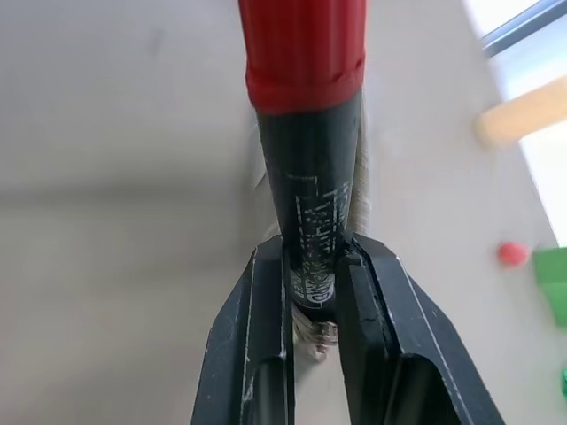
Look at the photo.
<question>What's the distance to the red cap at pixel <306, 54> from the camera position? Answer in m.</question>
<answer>About 0.050 m.</answer>
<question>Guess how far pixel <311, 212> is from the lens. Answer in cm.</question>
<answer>About 6.9 cm.</answer>
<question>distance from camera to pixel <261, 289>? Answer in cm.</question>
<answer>About 7.0 cm.</answer>
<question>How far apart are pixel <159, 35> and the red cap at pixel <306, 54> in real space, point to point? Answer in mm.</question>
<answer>About 209 mm.</answer>
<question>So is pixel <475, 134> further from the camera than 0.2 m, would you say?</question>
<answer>Yes.</answer>
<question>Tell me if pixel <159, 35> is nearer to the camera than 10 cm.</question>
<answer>No.</answer>
